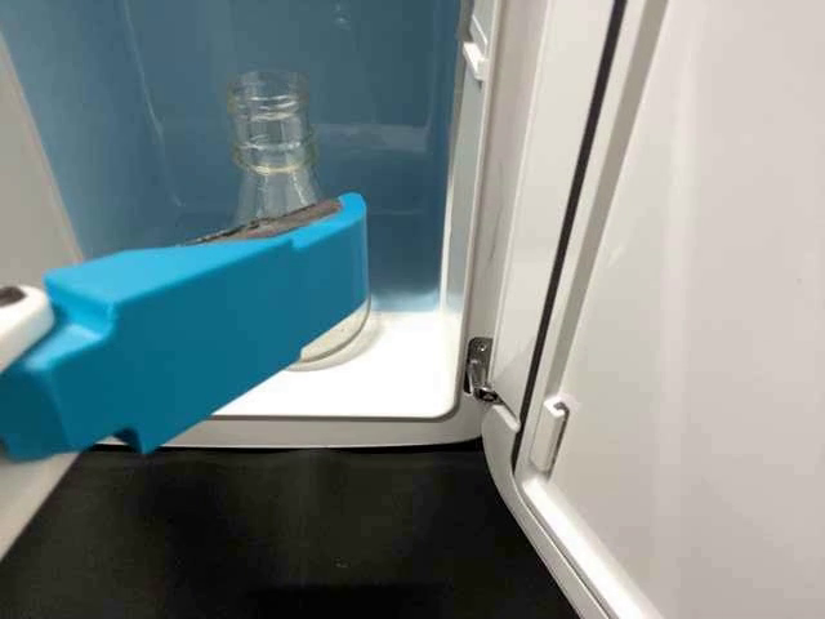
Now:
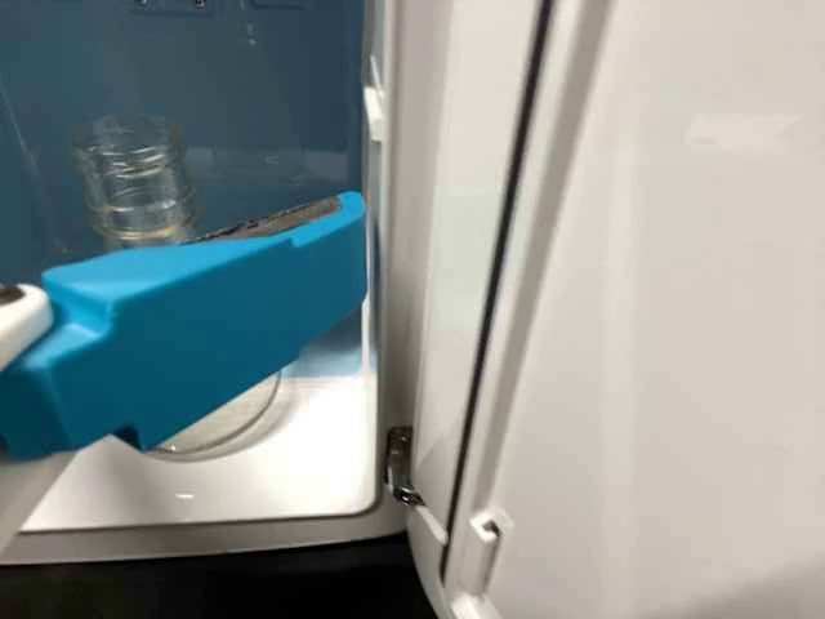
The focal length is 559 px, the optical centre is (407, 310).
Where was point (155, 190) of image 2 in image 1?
[285, 132]
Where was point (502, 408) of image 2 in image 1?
[576, 299]
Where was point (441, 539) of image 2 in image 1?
[515, 428]
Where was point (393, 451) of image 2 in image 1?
[473, 361]
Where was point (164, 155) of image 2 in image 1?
[295, 102]
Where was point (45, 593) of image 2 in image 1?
[184, 467]
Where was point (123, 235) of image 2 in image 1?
[257, 169]
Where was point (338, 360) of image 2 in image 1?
[417, 299]
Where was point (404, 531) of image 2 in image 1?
[479, 437]
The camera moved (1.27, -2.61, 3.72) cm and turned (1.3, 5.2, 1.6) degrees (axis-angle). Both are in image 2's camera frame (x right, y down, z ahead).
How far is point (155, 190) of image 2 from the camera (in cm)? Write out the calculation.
In image 1: (285, 132)
Lens distortion: small
Corrected for the turn = (285, 132) rotated by (-1.3, -5.2, -1.6) degrees = (227, 146)
Shift in x = 227 - 155 = 72 px
Pixels from centre = 227 - 407 = -180 px
Depth = (focal length · move right - pixels from centre · move ahead) / shift = (559 · 1.27 - (-180) · 3.72) / 72 = (709.93 - (-669.6)) / 72 = 1379.53 / 72 = 19.2 cm
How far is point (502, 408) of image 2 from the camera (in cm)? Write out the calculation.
In image 1: (576, 299)
Lens distortion: small
Corrected for the turn = (576, 299) rotated by (-1.3, -5.2, -1.6) degrees = (522, 308)
Shift in y = 308 - 408 = -100 px
Pixels from centre = 308 - 310 = -2 px
Depth = (focal length · move down - pixels from centre · move ahead) / shift = (559 · (-2.61) - (-2) · 3.72) / (-100) = (-1458.99 - (-7.44)) / (-100) = -1451.55 / (-100) = 14.5 cm
